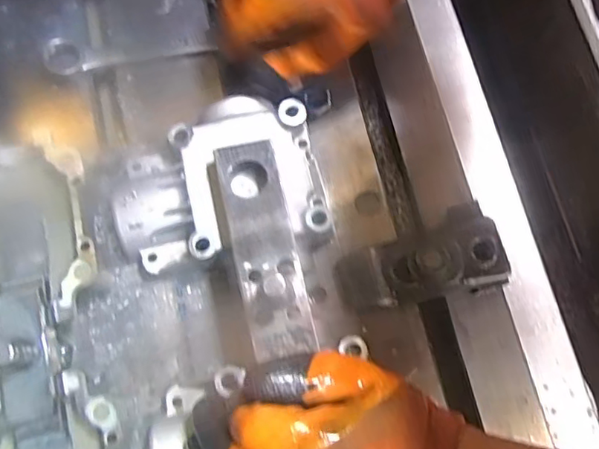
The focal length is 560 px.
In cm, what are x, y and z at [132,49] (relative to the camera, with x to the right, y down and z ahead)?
(-14.4, -15.1, 48.2)

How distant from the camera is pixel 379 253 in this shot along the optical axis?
0.41m

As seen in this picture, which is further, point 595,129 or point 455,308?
point 595,129

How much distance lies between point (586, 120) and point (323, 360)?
627 mm

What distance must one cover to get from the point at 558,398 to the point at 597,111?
0.45 m

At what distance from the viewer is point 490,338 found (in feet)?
1.40

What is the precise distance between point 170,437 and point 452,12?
495mm

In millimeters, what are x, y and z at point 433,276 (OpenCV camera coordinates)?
(97, 38, 404)

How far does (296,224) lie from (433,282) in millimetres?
110

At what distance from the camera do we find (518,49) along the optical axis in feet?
2.56

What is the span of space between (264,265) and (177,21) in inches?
10.54

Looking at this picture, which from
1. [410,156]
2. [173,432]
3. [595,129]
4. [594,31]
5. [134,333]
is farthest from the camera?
[595,129]

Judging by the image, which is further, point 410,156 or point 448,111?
point 448,111

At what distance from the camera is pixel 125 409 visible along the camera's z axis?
375 mm

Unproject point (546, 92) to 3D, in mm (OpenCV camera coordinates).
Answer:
(347, -185, 782)

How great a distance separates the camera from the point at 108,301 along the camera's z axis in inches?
15.87

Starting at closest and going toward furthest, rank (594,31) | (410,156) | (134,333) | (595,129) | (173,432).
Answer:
1. (173,432)
2. (134,333)
3. (410,156)
4. (594,31)
5. (595,129)

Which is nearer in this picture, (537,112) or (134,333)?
(134,333)

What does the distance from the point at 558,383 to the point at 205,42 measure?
43.1 cm

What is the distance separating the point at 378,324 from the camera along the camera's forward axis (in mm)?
420

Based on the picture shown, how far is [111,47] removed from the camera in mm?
480

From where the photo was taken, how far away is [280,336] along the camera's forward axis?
1.097ft

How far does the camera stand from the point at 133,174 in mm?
414
